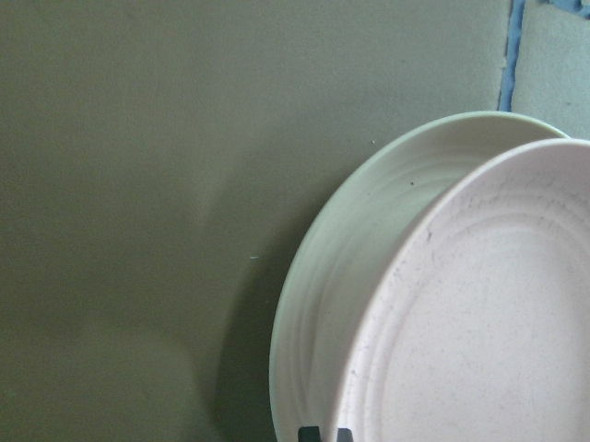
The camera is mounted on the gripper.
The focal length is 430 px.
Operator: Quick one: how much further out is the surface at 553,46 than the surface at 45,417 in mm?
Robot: 75 millimetres.
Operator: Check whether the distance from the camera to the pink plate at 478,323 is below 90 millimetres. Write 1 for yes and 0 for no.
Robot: 0
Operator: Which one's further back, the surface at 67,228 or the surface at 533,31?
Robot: The surface at 533,31.
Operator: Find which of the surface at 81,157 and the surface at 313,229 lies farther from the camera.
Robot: The surface at 313,229.
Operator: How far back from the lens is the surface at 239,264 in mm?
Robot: 196 millimetres.
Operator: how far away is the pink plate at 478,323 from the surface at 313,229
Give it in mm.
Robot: 91 millimetres.
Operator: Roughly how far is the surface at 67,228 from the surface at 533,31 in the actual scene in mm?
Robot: 262 millimetres.
